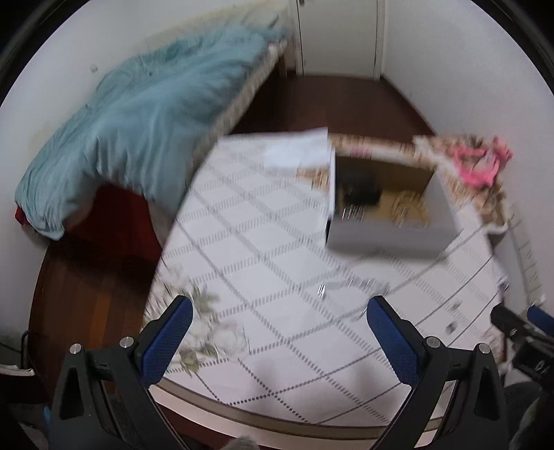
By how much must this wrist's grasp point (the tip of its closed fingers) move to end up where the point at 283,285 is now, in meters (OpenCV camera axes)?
(0.007, 0.028, 0.133)

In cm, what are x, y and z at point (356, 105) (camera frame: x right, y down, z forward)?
(59.7, -99.6, 133.4)

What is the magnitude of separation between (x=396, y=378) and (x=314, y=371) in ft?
0.348

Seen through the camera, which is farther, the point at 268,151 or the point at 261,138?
the point at 261,138

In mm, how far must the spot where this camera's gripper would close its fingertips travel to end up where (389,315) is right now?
69

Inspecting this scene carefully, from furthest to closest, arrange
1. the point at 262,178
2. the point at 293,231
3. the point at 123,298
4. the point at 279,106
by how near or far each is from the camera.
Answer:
the point at 279,106
the point at 123,298
the point at 262,178
the point at 293,231

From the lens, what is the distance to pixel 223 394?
0.644 ft

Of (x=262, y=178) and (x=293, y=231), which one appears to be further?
(x=262, y=178)

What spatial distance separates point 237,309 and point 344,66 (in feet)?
8.191

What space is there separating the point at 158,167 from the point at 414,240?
40.5cm

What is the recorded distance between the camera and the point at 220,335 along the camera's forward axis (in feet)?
0.774

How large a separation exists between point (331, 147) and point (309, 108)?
120.9 centimetres

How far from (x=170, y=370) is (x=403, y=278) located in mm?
337

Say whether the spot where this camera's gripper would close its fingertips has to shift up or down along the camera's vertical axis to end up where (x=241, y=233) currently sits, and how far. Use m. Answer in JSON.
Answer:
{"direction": "up", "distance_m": 0.037}

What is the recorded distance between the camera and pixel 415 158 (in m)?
0.363

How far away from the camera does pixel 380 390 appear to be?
0.587ft

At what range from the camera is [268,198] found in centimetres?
33.8

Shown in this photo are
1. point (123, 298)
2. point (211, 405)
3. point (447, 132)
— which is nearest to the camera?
point (211, 405)

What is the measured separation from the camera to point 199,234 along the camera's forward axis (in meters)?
0.316

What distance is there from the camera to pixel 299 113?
1303 mm

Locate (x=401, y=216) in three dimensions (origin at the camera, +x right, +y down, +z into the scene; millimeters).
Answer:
(195, -30, 294)

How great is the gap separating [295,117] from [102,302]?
1.582 metres

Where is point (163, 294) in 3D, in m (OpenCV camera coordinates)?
(-0.168, 0.087, 0.270)

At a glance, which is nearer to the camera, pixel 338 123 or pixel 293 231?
pixel 293 231

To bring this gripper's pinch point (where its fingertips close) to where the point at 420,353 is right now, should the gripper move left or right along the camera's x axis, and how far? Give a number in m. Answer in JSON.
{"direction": "right", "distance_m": 0.053}

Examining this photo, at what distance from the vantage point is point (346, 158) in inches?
11.25

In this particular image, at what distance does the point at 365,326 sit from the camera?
225 mm
